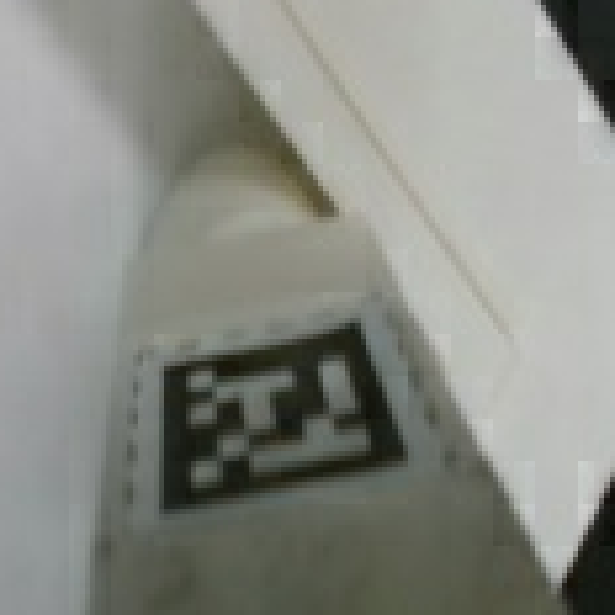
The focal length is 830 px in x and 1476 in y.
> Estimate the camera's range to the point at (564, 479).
5.0 inches
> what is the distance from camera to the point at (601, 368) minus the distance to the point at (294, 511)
2.4 inches
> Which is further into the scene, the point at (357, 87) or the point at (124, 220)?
the point at (124, 220)
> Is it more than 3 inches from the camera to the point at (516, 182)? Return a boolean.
true
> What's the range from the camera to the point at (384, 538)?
2.6 inches
